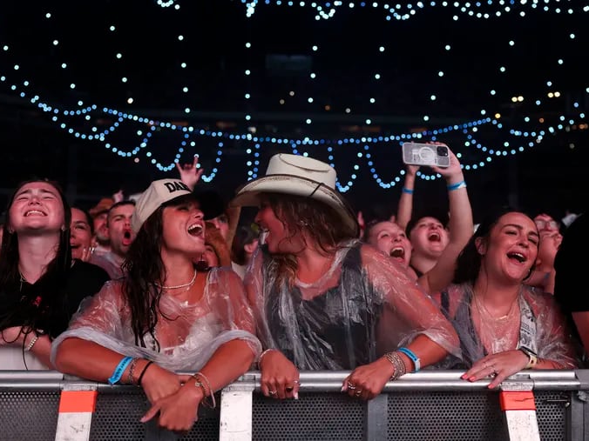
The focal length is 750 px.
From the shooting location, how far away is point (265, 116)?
1733 centimetres

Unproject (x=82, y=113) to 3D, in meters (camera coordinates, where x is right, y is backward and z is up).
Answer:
(-3.01, -10.58, 1.52)

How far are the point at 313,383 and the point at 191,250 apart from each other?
76 centimetres

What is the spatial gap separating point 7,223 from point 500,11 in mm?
6213

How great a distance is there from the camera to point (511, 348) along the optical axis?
2.56 m

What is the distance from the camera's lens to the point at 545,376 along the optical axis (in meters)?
2.00

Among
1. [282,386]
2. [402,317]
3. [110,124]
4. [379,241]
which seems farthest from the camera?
[110,124]

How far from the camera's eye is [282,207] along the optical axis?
100 inches

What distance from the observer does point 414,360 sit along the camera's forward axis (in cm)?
208

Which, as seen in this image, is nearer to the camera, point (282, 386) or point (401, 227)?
point (282, 386)

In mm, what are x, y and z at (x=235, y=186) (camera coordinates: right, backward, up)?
(-1352, -17168, 781)

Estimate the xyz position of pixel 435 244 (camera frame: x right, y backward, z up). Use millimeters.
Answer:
(755, -4025, -131)

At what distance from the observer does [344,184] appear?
15300 mm

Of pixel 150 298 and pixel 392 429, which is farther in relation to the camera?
pixel 150 298

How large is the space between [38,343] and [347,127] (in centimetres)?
1622

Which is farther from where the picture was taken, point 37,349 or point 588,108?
point 588,108

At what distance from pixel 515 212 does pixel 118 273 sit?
198 centimetres

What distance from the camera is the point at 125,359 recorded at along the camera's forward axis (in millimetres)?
1965

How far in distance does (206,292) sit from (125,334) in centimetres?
29

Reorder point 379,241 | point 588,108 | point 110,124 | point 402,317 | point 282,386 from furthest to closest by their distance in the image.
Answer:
point 110,124
point 588,108
point 379,241
point 402,317
point 282,386

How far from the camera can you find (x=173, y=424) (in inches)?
72.6

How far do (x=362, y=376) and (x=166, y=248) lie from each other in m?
0.90

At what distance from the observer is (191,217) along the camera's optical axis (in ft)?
8.48
